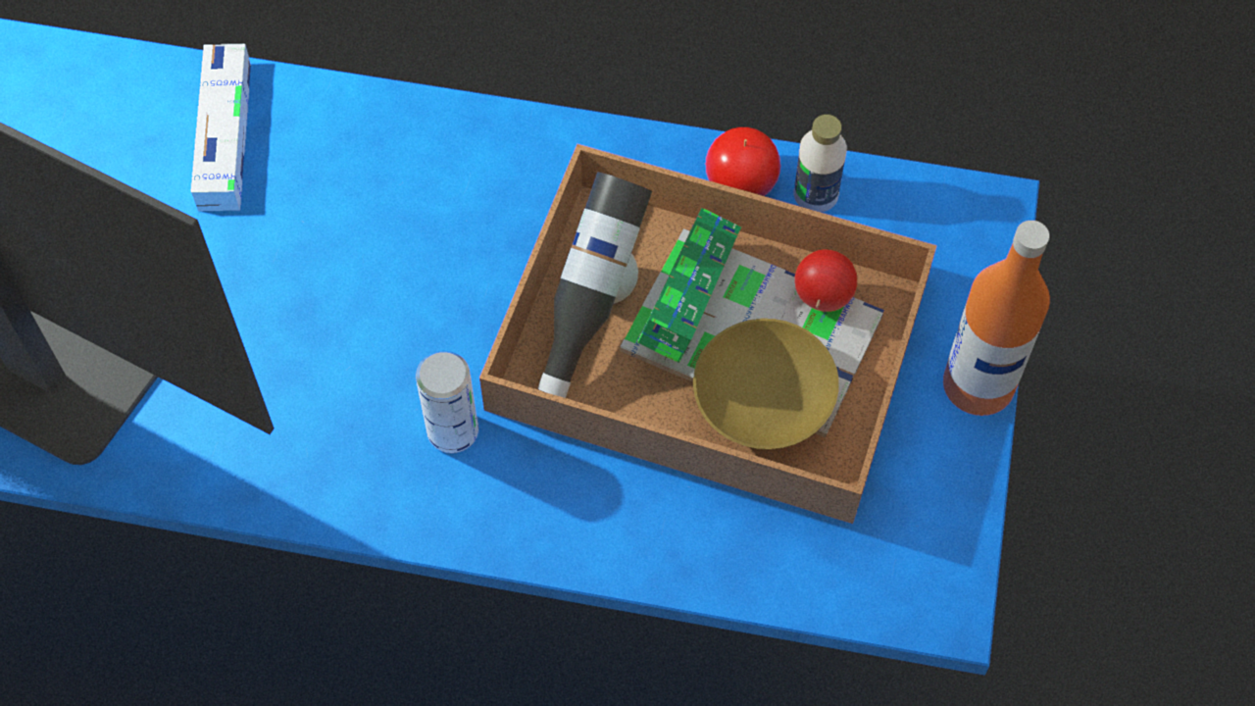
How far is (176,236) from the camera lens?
1.55 meters

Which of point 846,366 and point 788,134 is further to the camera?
point 788,134

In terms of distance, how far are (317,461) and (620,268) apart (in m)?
0.37

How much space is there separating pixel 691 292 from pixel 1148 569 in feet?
3.19

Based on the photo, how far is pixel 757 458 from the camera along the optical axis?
6.286 feet

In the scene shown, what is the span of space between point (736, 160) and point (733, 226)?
0.07m

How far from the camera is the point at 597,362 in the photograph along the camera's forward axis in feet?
6.71

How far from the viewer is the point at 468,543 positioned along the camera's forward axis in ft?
6.41

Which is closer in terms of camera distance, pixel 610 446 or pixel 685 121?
pixel 610 446

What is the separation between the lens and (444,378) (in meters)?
1.89

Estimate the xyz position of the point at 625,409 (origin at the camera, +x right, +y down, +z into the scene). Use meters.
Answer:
(-0.003, 0.059, 2.021)

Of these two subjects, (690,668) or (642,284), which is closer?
(642,284)

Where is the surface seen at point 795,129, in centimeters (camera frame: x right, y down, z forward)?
(25.7, -34.1, 295.9)

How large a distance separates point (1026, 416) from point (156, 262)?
1477mm

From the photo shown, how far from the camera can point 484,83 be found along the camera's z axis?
3.00m

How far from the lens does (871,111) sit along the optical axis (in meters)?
2.98

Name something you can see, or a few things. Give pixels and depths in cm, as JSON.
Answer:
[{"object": "bowl", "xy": [766, 383], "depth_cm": 201.7}, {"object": "box", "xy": [221, 127], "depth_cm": 214.0}]

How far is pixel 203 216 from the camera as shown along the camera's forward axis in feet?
7.00
